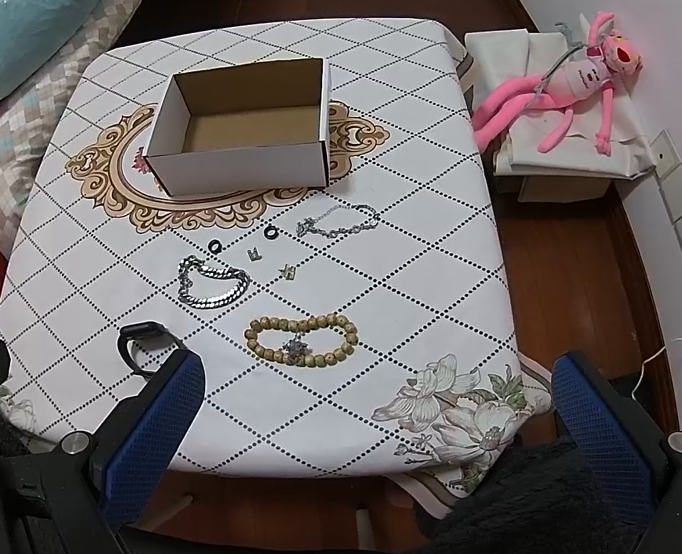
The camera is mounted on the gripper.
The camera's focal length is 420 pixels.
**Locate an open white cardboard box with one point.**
column 246, row 167

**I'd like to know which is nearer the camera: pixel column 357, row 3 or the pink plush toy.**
pink plush toy

